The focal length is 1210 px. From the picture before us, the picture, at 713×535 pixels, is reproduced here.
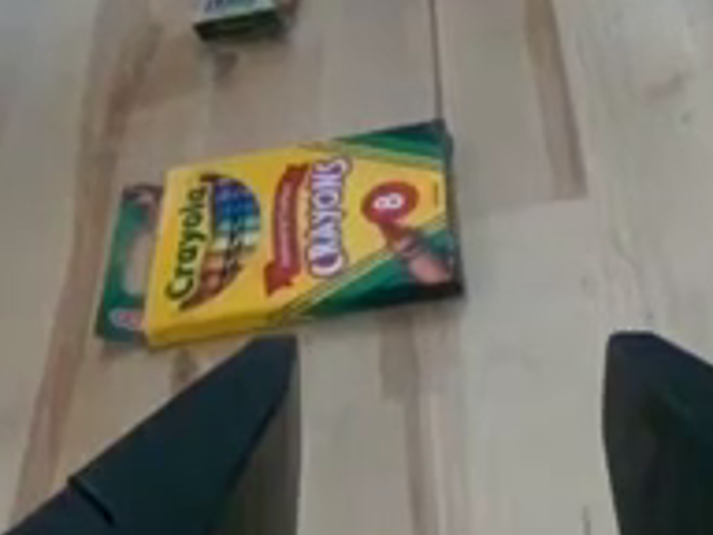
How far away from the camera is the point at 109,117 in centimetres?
46.3

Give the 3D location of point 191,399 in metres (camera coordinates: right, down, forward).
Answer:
(-0.012, 0.010, 0.091)

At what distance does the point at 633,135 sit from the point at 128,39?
22.1cm

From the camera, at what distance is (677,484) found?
91 millimetres

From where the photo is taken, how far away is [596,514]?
0.30m

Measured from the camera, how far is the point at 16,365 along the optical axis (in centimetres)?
38.7

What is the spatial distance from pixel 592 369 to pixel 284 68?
0.18 meters

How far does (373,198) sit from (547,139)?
0.205 feet

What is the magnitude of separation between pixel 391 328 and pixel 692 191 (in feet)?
0.33

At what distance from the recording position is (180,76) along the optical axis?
47.0 cm

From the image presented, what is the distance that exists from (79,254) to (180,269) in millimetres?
50

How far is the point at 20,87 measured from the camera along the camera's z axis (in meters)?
0.49

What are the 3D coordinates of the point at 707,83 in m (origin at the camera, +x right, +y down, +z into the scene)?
(0.115, -0.061, 0.392)

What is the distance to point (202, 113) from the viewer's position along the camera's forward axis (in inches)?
17.70

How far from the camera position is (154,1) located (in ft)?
1.68

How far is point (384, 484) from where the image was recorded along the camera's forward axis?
0.32 m

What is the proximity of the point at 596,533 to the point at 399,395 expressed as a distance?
0.07 metres

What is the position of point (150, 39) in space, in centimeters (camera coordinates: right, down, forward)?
(-8.5, -9.5, 49.1)
